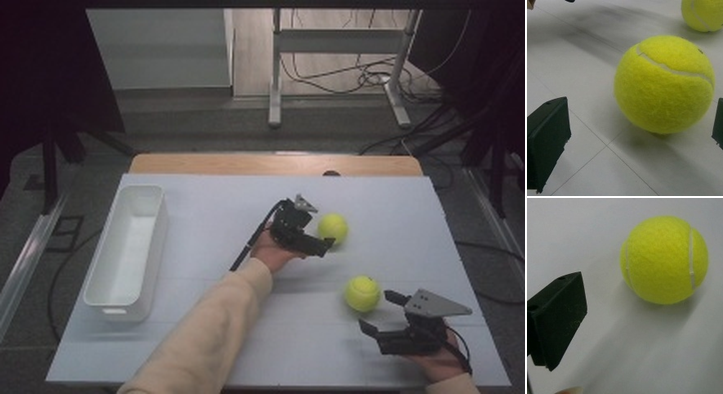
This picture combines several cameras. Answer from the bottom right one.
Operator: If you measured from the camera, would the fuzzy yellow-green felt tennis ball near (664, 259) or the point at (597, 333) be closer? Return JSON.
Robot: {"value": "fuzzy yellow-green felt tennis ball near (664, 259)"}
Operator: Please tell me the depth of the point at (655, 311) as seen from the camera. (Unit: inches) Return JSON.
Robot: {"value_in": 5.9}
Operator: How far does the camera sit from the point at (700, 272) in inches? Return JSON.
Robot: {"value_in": 4.5}
